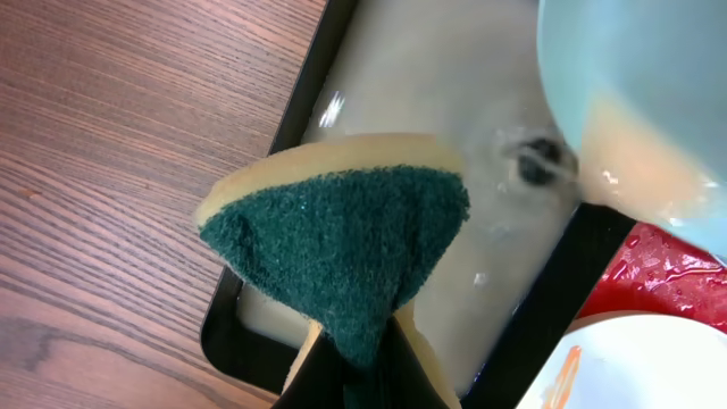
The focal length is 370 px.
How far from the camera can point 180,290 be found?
0.802 ft

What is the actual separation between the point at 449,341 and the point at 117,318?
22.6 centimetres

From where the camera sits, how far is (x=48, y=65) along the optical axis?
8.35 inches

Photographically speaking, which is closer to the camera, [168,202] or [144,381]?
[168,202]

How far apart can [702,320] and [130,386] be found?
1.304 feet

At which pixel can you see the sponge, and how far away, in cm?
(340, 250), 7.3 cm

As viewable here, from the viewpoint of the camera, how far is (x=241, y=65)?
212mm

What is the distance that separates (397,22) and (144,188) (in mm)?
181

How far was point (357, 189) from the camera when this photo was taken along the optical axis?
7.1cm

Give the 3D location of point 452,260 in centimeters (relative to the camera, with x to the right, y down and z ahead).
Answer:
(5.6, 3.5, 23.5)

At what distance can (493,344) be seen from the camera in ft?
0.81

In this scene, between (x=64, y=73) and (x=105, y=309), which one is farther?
(x=105, y=309)

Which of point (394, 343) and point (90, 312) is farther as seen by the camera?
point (90, 312)

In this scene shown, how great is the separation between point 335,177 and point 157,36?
0.20 m

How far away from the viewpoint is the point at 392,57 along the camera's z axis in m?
0.21

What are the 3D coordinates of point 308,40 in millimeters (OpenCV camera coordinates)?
(-31, -93, 208)

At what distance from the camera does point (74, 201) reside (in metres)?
0.23

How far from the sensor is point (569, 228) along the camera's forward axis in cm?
22.6
